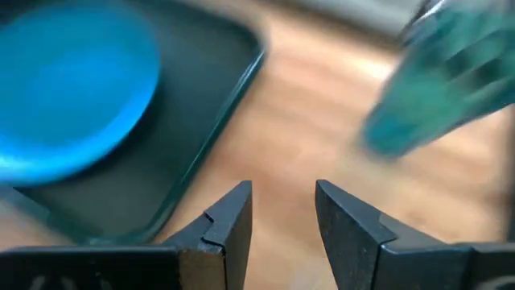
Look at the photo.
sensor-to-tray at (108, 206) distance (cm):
29
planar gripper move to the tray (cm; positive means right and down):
[-18, 11]
